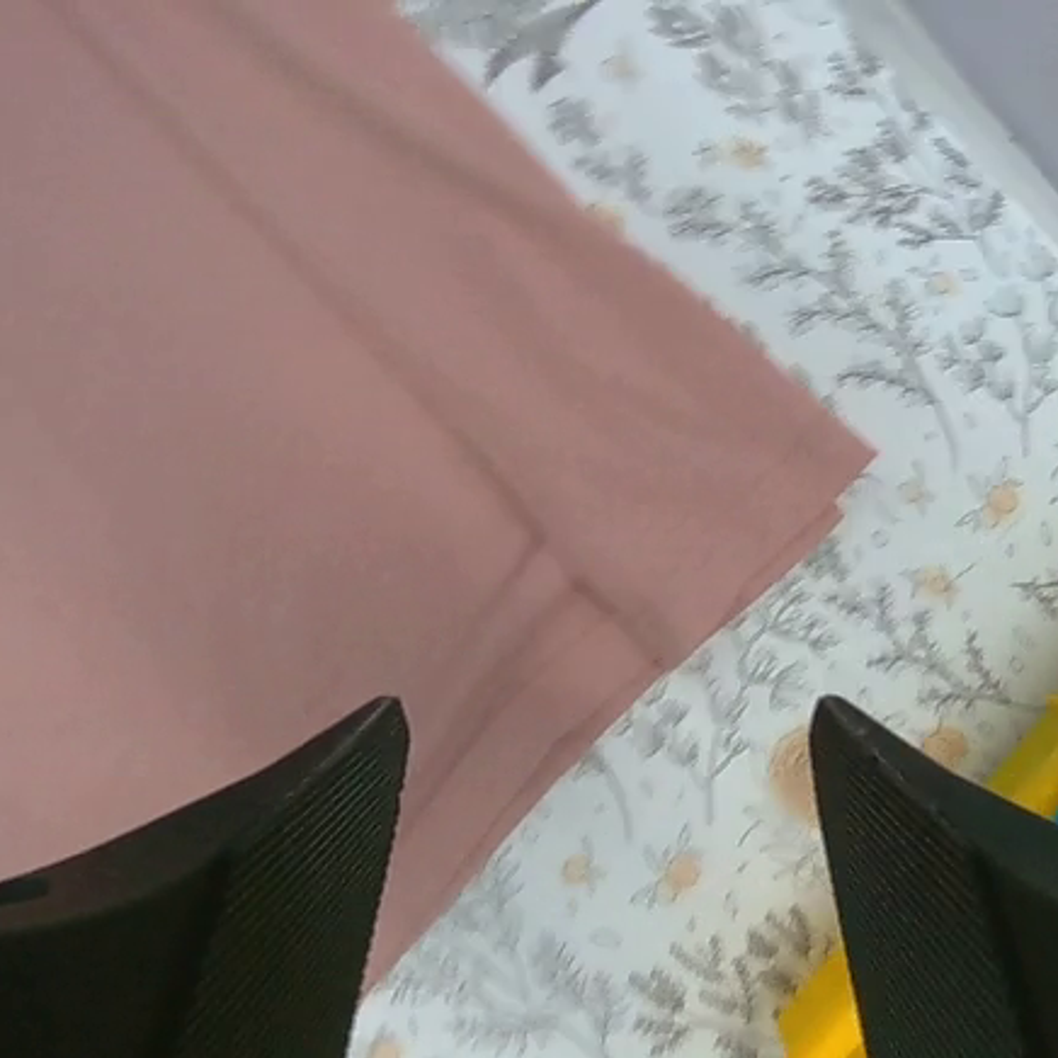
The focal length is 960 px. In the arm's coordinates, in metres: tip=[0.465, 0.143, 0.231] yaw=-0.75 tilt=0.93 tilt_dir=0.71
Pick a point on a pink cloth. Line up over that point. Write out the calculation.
Pink cloth: pixel (260, 411)
Spot straight below the gripper: (529, 673)
Offset right in the image ~ -0.101 m
Offset up in the image ~ 0.097 m
Image right, in the arm's axes = (cos(yaw), sin(yaw)) = (cos(-0.75), sin(-0.75)) = (0.732, -0.682)
Image up, in the arm's axes = (-sin(yaw), cos(yaw)) = (0.682, 0.732)
Move = offset right * image right + offset up * image up = -0.101 * (0.732, -0.682) + 0.097 * (0.682, 0.732) = (-0.008, 0.140) m
New position = tip + move = (0.465, 0.143) + (-0.008, 0.140) = (0.457, 0.283) m
Length of the move = sqrt((-0.008)**2 + 0.140**2) = 0.140 m
Lined up before the move (within 0.02 m)? 0.140 >= 0.02, so no
